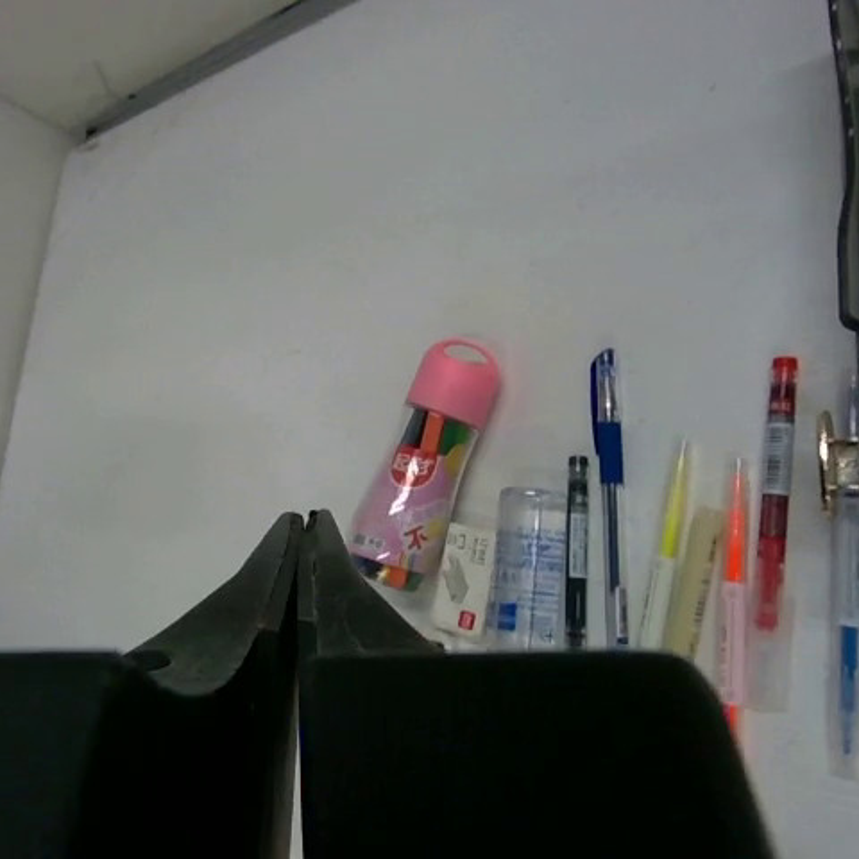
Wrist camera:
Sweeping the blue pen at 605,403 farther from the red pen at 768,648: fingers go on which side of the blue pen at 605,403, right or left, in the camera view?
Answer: right
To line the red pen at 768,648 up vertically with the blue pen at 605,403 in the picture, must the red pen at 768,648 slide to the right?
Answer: no
